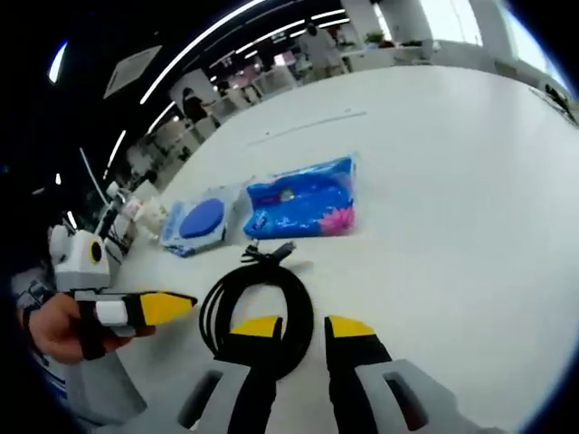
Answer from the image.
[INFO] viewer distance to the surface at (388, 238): 6.0 inches.
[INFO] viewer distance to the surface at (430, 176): 6.6 inches.
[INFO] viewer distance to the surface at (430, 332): 3.6 inches.
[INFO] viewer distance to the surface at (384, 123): 10.4 inches.
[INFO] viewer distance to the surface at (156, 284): 10.2 inches.
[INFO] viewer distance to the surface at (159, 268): 11.2 inches.
